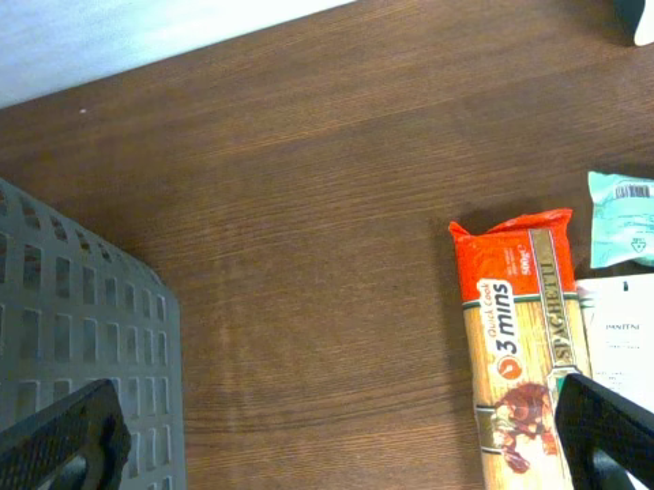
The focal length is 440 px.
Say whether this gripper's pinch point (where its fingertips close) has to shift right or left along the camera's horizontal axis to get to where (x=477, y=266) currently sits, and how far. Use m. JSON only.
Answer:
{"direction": "right", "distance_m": 0.114}

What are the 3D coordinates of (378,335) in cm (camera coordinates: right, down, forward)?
(4.4, 7.7, 37.6)

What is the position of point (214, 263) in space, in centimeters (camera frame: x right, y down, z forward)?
(-10.8, 1.8, 43.1)

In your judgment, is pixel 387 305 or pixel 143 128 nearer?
pixel 387 305

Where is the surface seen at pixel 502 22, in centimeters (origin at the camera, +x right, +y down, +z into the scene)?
(17.3, -22.0, 42.8)

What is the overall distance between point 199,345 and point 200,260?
3.18 inches

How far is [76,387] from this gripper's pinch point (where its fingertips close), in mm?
218

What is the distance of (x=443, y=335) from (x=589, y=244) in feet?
0.465

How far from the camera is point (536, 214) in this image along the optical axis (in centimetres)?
37.2

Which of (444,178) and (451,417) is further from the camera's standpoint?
(444,178)

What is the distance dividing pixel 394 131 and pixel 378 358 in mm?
213

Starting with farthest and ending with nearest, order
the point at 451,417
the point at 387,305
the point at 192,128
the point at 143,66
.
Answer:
the point at 143,66
the point at 192,128
the point at 387,305
the point at 451,417

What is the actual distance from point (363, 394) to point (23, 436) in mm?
320

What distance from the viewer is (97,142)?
1.663ft

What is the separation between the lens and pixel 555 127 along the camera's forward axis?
387 millimetres

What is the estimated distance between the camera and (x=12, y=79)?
524 millimetres

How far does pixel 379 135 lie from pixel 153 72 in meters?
0.282

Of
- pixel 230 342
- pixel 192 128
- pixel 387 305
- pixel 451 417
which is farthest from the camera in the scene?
pixel 192 128

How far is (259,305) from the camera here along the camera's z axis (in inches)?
16.09

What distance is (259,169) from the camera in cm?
44.8

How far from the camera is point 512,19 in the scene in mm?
425

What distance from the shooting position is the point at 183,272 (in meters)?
0.436

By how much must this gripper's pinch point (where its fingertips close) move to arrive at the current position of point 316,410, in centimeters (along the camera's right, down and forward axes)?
(-1.1, 10.5, 27.6)

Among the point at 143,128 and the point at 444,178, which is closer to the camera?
the point at 444,178

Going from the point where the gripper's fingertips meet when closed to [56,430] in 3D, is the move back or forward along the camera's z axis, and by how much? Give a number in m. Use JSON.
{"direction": "back", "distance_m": 0.019}

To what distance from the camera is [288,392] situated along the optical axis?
1.251 feet

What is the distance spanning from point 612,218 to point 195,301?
0.366 m
